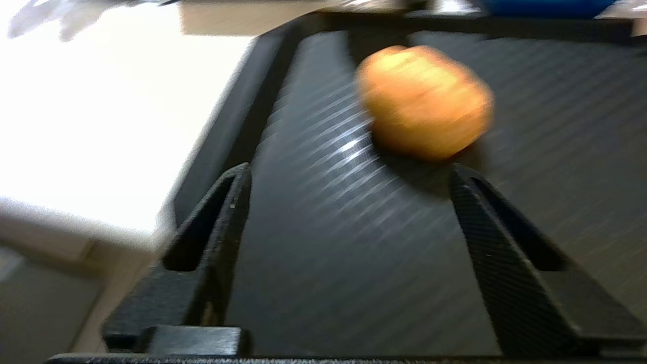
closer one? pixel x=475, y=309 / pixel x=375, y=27 pixel x=475, y=309
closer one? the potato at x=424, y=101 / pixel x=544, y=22 the potato at x=424, y=101
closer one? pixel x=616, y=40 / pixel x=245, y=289 pixel x=245, y=289
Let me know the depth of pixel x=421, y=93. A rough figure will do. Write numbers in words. twenty-one centimetres
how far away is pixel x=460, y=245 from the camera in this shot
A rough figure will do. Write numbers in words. twenty-one centimetres
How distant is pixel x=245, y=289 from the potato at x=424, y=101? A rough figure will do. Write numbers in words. seventeen centimetres
